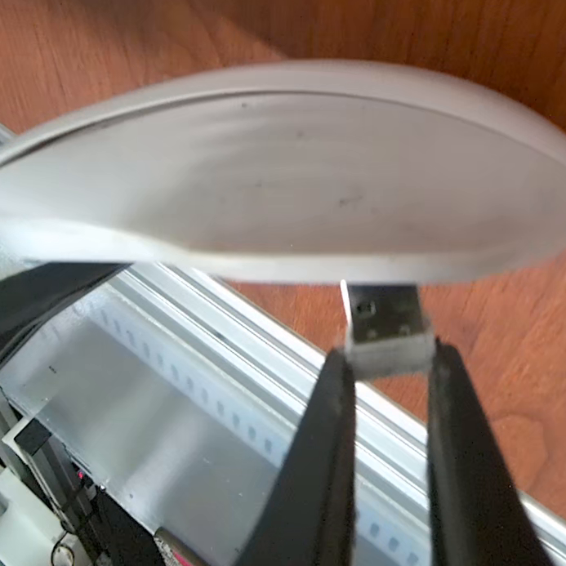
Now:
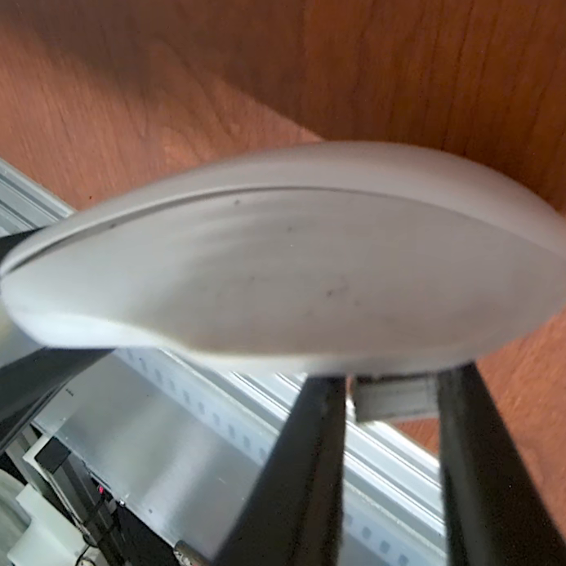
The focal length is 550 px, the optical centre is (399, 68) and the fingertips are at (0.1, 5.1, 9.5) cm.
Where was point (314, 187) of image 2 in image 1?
[329, 93]
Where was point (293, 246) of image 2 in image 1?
[304, 152]
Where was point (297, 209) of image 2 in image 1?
[310, 114]
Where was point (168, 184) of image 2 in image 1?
[170, 85]
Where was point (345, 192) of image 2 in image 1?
[362, 99]
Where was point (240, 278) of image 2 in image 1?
[246, 184]
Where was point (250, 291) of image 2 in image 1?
[257, 197]
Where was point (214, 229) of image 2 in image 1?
[218, 132]
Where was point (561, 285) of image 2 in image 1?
out of view
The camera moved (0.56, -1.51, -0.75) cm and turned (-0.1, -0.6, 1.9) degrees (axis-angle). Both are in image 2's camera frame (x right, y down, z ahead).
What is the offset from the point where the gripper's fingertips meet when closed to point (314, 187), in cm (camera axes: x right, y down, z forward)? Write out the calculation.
In image 1: (329, 93)
Lens distortion: small
With the camera's turn undone = (329, 93) rotated by (0.1, 0.6, -1.9) degrees = (336, 94)
Shift in y = 94 − 187 = -93 px
Pixels from centre = 94 − 68 = 26 px
Depth = (focal length × move down − pixels from centre × move ahead) ÷ shift = (550 × (-1.51) − 26 × (-0.75)) ÷ (-93) = (-830.5 − (-19.5)) ÷ (-93) = -811 ÷ (-93) = 8.7 cm
Right of the camera = (x − centre x) × depth ÷ focal length = (314 − 399) × 8.7 ÷ 550 = -1.3 cm
Down from the camera = (y − centre y) × depth ÷ focal length = (187 − 68) × 8.7 ÷ 550 = 1.9 cm
Offset = (right, down, depth) − fingertips = (-1.3, 1.9, 8.7) − (0.1, 5.1, 9.5) = (-1.4, -3.2, -0.8) cm
If I closed now, would that point be between the fingertips? no
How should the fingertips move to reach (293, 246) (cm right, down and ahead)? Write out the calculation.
In image 1: (304, 152)
Lens distortion: small
With the camera's turn undone = (304, 152) rotated by (0.1, 0.6, -1.9) degrees = (313, 154)
Shift in y = 154 − 246 = -92 px
Pixels from centre = 154 − 68 = 86 px
Depth = (focal length × move down − pixels from centre × move ahead) ÷ shift = (550 × (-1.51) − 86 × (-0.75)) ÷ (-92) = (-830.5 − (-64.5)) ÷ (-92) = -766 ÷ (-92) = 8.3 cm
Right of the camera ≈ -1.6 cm
Down from the camera ≈ 2.5 cm
Offset = (right, down, depth) − fingertips = (-1.6, 2.5, 8.3) − (0.1, 5.1, 9.5) = (-1.7, -2.6, -1.2) cm
If I closed now, would that point be between the fingertips? no
